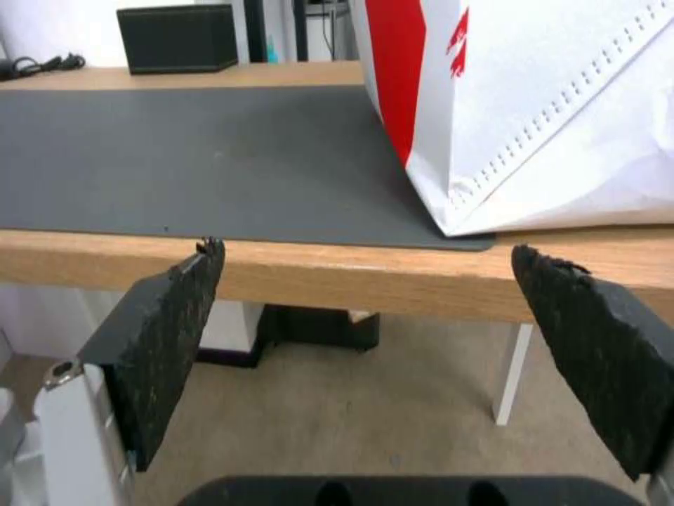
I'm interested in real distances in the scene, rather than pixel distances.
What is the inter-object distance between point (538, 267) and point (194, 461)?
43.78 inches

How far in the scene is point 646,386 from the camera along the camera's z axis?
0.076 m

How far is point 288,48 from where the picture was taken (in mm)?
1339

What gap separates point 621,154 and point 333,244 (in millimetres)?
176

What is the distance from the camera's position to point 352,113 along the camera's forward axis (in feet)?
1.383

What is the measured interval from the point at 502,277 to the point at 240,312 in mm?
1086

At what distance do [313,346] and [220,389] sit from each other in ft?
1.129

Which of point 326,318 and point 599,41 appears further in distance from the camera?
point 326,318

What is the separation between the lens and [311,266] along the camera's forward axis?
19.8cm

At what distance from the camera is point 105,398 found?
0.072 meters

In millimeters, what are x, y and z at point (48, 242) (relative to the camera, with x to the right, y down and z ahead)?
(-206, -4, 237)

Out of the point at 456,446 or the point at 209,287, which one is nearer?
the point at 209,287

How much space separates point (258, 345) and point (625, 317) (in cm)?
125.6

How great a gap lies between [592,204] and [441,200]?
0.292 ft

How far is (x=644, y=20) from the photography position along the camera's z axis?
0.589ft

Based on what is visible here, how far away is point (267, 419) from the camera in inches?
42.32

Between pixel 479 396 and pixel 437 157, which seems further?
pixel 479 396

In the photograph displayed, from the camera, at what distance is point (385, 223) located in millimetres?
223

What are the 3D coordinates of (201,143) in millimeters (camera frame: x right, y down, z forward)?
(-149, -87, 367)

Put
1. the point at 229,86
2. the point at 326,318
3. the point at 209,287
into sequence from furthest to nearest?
the point at 326,318, the point at 229,86, the point at 209,287

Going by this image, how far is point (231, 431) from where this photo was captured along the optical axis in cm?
105.1

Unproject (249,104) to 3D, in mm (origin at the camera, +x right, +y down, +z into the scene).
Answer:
(-128, -157, 486)

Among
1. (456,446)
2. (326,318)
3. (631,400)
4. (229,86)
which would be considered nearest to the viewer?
(631,400)
